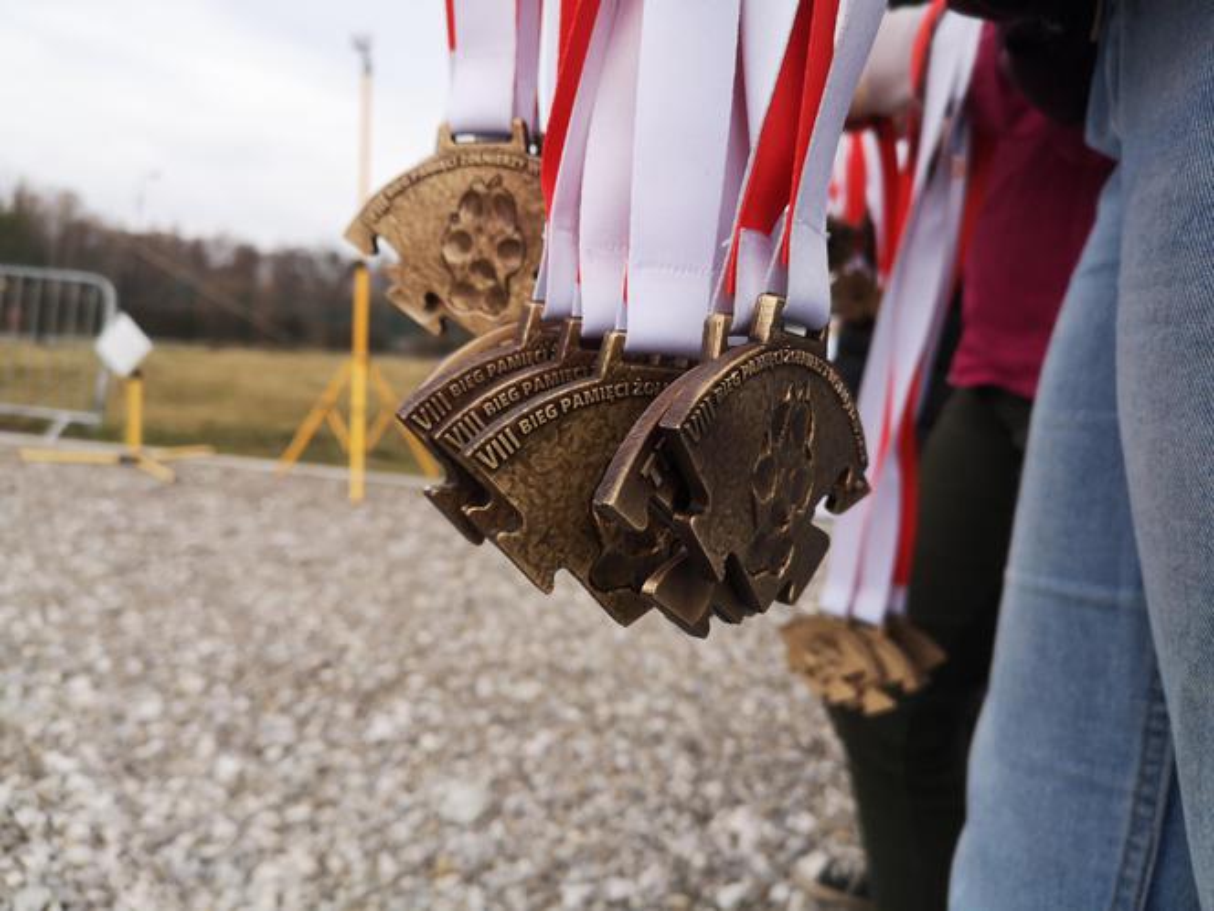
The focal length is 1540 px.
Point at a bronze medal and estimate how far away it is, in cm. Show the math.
Location: (741, 471)
Opposite edges: (675, 610), (803, 339)
Apparent size = √((803 - 675)² + (610 - 339)²) = 300 px
Real size ≈ 6.7 cm
Depth = focal length × real size / apparent size = 1540 × 6.7 / 300 = 34.4 cm
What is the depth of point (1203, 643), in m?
0.350
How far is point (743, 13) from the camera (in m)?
0.361
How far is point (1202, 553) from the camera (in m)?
0.348
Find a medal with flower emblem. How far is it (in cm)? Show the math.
Location: (461, 233)
Opposite edges: (425, 328), (516, 121)
Apparent size = √((516 - 425)² + (328 - 121)²) = 226 px
Real size ≈ 6.0 cm
Depth = focal length × real size / apparent size = 1540 × 6.0 / 226 = 40.9 cm
